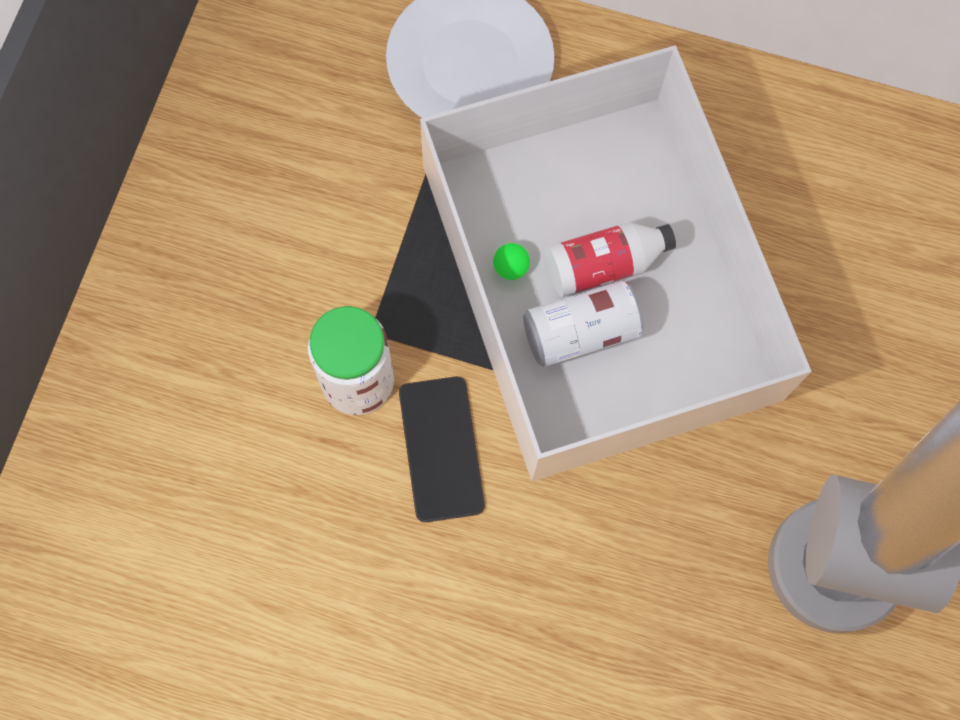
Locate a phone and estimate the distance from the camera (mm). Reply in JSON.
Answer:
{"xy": [441, 449], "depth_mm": 1409}

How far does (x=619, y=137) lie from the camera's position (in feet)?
5.009

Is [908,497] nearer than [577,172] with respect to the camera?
Yes

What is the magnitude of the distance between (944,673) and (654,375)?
17.39 inches

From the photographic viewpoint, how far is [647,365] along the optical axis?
4.744 ft

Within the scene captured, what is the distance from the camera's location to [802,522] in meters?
1.365

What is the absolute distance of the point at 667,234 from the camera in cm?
144.4

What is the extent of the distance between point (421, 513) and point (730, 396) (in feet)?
1.163

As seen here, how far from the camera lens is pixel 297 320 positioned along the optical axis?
1458 mm

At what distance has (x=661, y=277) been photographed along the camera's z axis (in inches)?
58.13

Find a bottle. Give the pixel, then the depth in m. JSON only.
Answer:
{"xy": [606, 256], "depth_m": 1.421}

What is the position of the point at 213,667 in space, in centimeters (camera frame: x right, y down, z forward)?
(-28.1, 32.5, 134.7)

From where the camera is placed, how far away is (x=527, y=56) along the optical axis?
1.548 meters

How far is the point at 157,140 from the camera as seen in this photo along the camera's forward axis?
4.983 feet

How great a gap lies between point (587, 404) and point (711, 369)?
148 millimetres

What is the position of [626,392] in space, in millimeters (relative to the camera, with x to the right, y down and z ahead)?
(165, 37, 1437)

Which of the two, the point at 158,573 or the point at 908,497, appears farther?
the point at 158,573

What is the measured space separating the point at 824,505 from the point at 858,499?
0.057 metres

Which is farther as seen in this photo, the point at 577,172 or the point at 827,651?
the point at 577,172
